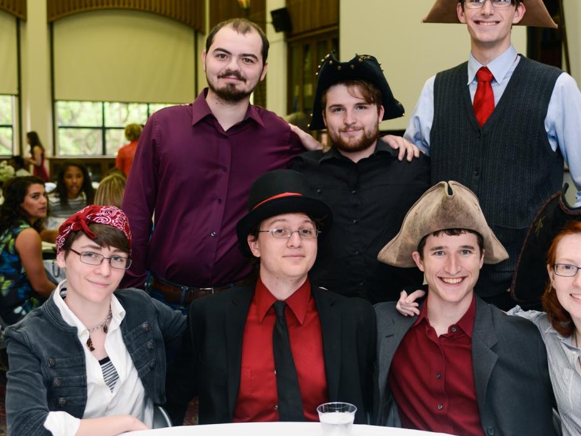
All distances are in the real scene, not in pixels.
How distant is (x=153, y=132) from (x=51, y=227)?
3.66 metres

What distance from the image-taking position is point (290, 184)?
2126 millimetres

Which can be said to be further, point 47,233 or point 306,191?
point 47,233

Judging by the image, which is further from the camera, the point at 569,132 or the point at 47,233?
the point at 47,233

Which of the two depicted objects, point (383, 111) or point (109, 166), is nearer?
point (383, 111)

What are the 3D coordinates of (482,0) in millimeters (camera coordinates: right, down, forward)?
(626, -709, 2354)

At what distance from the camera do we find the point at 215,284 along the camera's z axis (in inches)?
101

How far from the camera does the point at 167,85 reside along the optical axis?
13818 mm

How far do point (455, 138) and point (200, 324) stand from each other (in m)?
1.04

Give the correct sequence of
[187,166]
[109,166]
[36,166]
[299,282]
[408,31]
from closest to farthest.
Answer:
[299,282] < [187,166] < [408,31] < [36,166] < [109,166]

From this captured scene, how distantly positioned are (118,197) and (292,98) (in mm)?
6846

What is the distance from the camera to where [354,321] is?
210 cm

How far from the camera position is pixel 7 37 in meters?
12.6

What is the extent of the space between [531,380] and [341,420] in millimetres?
678

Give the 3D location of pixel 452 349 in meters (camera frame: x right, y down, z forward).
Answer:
(0.45, 0.36, 2.02)

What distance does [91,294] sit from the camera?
1980 millimetres

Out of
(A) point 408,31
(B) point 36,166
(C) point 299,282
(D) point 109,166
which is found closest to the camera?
(C) point 299,282

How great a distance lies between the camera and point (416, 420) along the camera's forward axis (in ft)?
6.70

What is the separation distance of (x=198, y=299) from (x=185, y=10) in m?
12.3

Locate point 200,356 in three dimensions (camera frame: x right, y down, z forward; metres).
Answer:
(-0.25, 0.39, 2.13)

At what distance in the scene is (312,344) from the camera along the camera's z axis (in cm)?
209

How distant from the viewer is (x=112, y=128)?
1352 centimetres

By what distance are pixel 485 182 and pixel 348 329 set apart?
697 millimetres
